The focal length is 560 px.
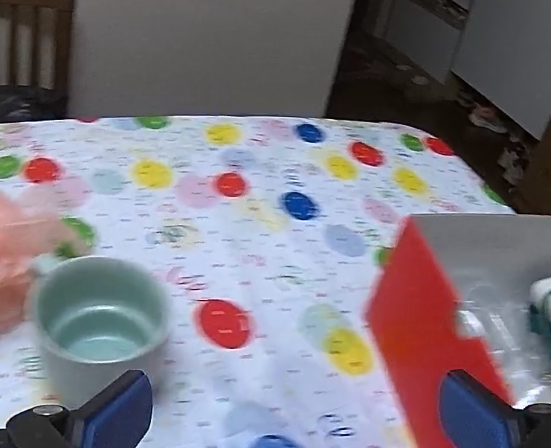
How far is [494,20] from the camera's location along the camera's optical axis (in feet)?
7.87

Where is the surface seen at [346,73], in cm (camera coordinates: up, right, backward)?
(79.2, 36.6, -284.7)

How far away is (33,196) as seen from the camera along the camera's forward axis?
0.50 metres

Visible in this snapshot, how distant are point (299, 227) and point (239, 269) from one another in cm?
8.8

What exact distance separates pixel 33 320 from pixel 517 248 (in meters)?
0.38

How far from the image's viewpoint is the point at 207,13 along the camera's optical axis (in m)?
1.27

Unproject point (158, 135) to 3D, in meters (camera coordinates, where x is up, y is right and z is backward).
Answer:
(0.100, -0.133, -0.617)

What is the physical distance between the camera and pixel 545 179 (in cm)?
195.0

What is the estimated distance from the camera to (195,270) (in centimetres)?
46.8

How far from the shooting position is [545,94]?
7.203ft

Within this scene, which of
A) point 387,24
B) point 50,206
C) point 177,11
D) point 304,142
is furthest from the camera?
point 387,24

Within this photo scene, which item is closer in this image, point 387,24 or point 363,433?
point 363,433

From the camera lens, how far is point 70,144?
575 mm

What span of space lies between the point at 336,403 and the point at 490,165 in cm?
223.1

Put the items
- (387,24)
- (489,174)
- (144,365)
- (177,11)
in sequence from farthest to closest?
(387,24), (489,174), (177,11), (144,365)

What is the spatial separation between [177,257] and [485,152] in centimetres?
229.5

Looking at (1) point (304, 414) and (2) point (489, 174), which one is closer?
(1) point (304, 414)

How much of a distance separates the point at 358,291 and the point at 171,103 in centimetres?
103.3

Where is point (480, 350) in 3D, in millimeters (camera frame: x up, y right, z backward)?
(-74, 121, -308)

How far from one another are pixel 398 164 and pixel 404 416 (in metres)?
0.36

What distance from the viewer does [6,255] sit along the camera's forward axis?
13.54 inches

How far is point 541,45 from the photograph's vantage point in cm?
216.6

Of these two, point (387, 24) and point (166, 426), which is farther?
point (387, 24)
